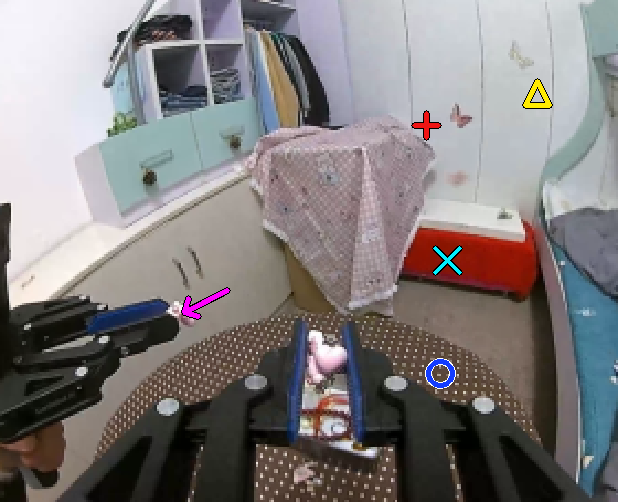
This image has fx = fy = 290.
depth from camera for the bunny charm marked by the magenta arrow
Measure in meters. 0.172
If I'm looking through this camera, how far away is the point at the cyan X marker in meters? 1.331
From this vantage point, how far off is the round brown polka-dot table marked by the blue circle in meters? 0.311
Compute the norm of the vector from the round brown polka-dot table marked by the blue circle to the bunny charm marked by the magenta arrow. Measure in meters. 0.304
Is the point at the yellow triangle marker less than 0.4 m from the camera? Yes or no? No
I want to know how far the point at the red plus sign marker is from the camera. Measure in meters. 1.360
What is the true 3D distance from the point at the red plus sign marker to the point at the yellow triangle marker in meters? 0.674
